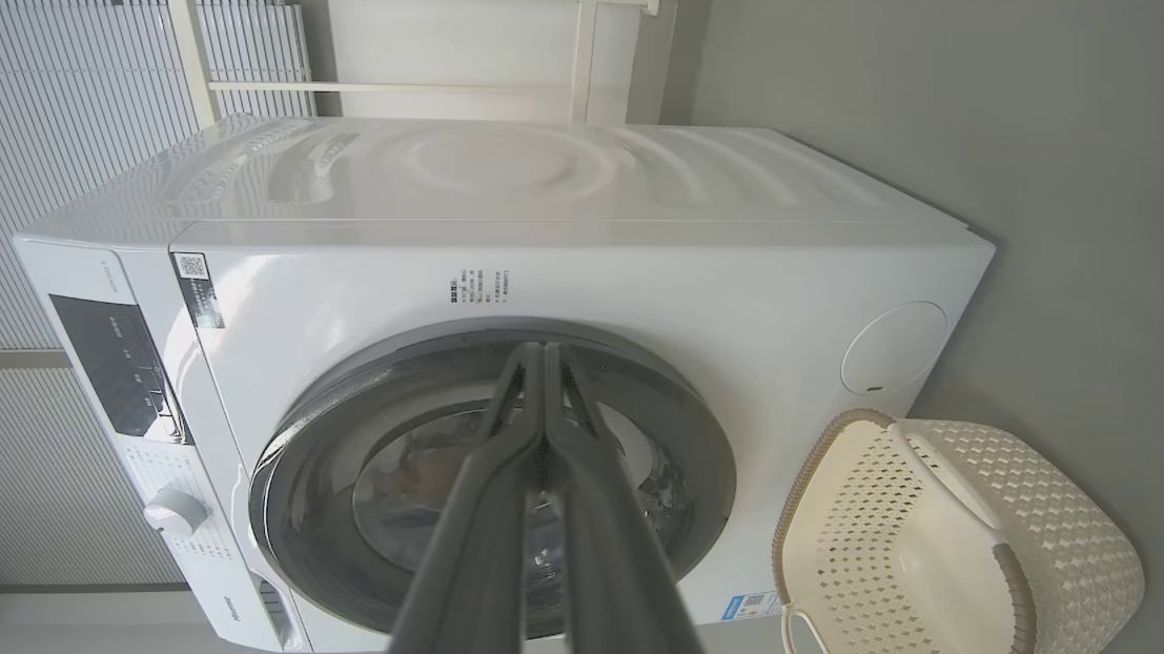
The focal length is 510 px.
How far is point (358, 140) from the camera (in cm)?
57.6
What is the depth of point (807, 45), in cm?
70.0
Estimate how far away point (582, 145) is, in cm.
60.0
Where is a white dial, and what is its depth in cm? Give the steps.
Location: (172, 513)
Edges: (154, 496), (195, 530)
Size in the image = √((195 - 154)² + (530 - 496)²) = 53 px
True size ≈ 5.0 cm
Distance = focal length · true size / size in the image = 510 · 5.0 / 53 = 48.1 cm
